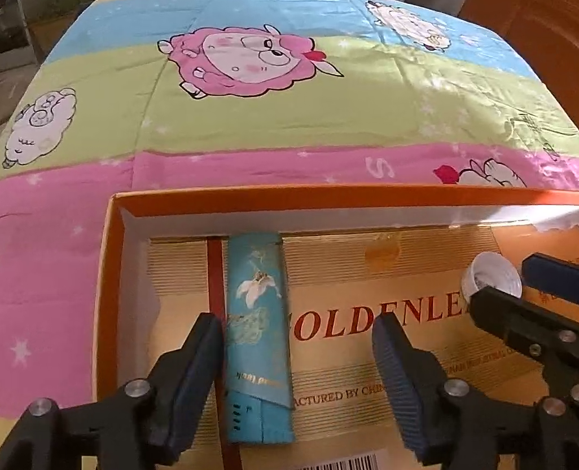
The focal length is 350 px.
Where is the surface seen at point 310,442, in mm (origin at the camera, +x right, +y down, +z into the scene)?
(7, 73, 106)

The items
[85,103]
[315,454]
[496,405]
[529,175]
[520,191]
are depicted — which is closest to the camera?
[496,405]

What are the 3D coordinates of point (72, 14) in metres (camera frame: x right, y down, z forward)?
(-0.954, -0.952, 1.054)

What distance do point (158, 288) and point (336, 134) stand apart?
128mm

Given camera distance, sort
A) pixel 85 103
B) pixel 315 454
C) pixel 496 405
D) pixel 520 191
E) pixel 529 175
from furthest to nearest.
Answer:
1. pixel 529 175
2. pixel 85 103
3. pixel 520 191
4. pixel 315 454
5. pixel 496 405

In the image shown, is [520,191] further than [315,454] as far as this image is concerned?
Yes

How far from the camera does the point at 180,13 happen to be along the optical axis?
0.260 meters

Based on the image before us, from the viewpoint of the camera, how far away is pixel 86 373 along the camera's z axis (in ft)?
0.365

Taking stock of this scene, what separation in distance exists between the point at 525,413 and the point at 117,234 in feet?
0.458

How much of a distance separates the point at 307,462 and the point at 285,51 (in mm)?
256

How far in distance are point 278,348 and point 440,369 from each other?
2.13 inches

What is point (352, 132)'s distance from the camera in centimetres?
19.6

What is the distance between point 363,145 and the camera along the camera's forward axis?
19.2 centimetres

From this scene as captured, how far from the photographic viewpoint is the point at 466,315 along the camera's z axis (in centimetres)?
14.1

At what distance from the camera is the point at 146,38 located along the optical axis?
232mm

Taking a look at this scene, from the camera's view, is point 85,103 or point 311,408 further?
point 85,103

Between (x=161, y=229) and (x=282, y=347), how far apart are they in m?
0.067

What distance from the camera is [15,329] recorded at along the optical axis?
4.39 inches

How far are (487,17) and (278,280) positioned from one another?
886 mm

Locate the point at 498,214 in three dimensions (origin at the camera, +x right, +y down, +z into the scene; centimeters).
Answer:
(11.2, -1.1, 16.3)

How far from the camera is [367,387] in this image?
0.393 ft

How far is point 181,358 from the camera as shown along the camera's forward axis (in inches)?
3.59

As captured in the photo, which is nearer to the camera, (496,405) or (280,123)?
(496,405)
